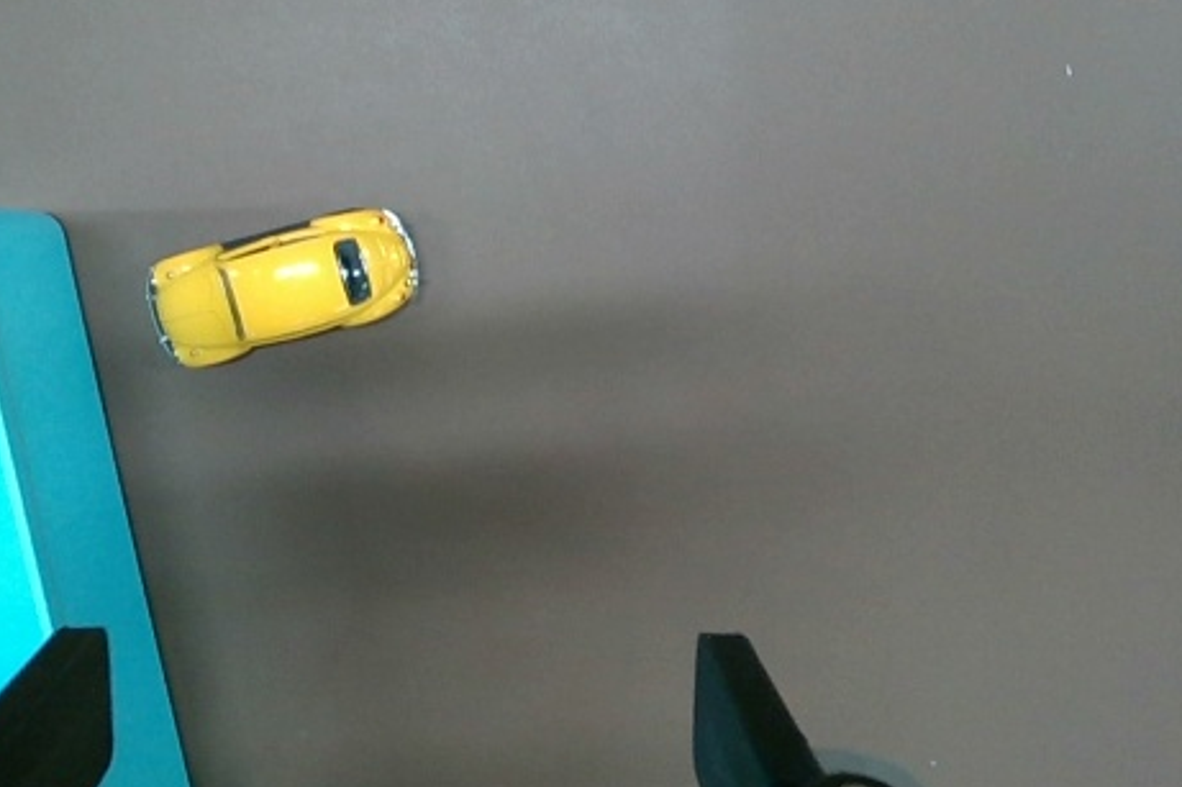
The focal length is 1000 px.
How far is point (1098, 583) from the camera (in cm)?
43.3
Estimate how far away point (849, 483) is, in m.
0.429
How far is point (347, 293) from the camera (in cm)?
39.5
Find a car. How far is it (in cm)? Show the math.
Position in the image: (283, 288)
Edge pixels: (154, 321), (416, 251)
Size in pixels = √((416 − 154)² + (321 − 251)²) = 271 px
True size ≈ 11.1 cm
Distance from the camera = focal length × true size ÷ size in pixels = 1000 × 11.1 ÷ 271 = 41.0 cm
